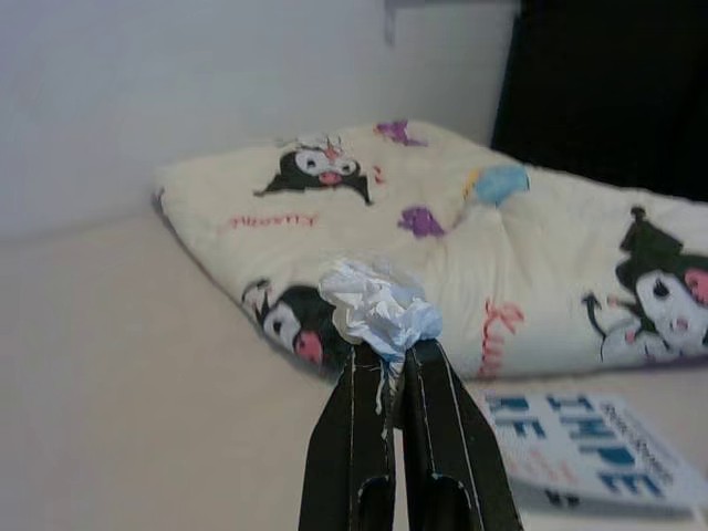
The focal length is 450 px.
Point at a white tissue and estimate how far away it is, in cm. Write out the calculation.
Pixel: (382, 309)
Edges: (340, 331), (414, 280)
Size in pixels = sqrt((414 - 340)**2 + (331 - 280)**2) = 90 px
Actual size ~ 2.1 cm
Distance = focal length * actual size / size in pixels = 450 * 2.1 / 90 = 10.5 cm
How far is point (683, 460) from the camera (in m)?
0.357
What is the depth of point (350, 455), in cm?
7.2
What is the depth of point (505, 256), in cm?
51.2
